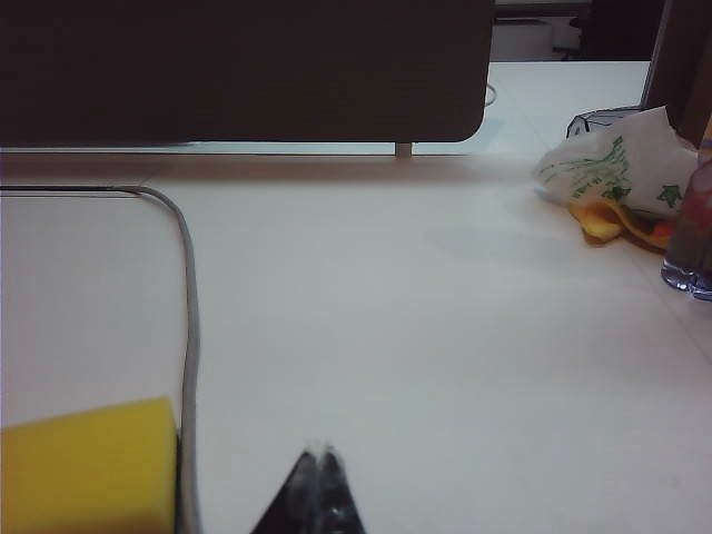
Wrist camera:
Input: How far is the sponge near [90, 468] displaced sideways from the gripper fingers? Round it.
Output: 0.12m to the left
Input: In the wrist camera, up or down from the end effector centerline, how far is the sponge near [90, 468]? Round it.
Output: 0.12m down
Input: What is the distance between the camera and the sponge near [90, 468]? Round it.
Output: 0.24m
